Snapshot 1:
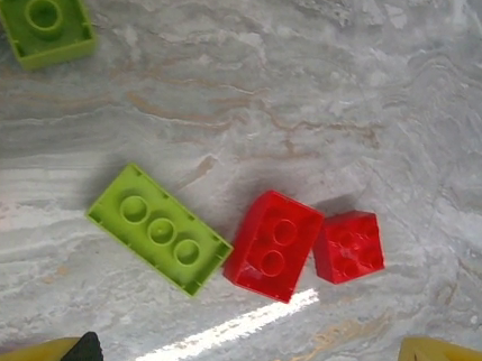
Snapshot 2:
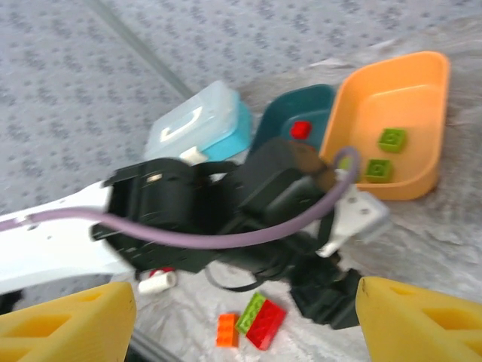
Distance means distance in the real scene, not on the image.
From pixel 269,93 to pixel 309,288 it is 23.7in.
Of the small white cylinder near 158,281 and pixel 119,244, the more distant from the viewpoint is the small white cylinder near 158,281.
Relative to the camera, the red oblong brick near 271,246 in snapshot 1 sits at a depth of 8.3in.
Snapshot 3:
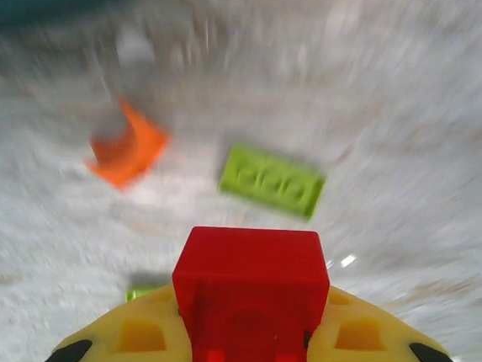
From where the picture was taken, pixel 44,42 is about 7.6in away.
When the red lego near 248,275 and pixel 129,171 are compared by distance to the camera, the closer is the red lego near 248,275.
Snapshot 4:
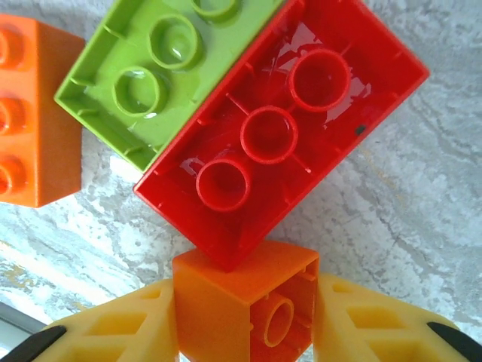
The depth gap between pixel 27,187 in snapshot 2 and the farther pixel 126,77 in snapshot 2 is 7.3in.
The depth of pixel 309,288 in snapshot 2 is 11.3in.
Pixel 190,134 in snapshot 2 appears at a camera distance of 26.7in.
